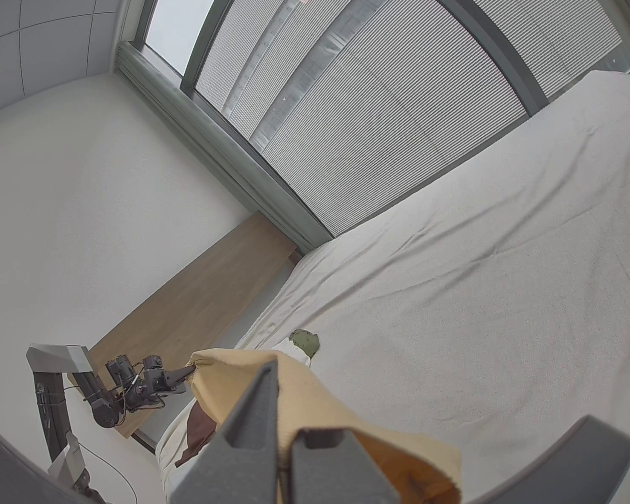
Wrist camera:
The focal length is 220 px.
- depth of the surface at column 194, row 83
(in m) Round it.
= 1.26
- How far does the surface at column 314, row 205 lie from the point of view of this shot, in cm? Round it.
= 146
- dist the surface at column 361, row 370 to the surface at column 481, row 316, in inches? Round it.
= 10
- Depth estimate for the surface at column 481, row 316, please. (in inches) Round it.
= 12
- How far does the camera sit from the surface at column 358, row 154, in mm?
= 1150
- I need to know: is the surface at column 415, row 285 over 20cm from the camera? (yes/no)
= yes
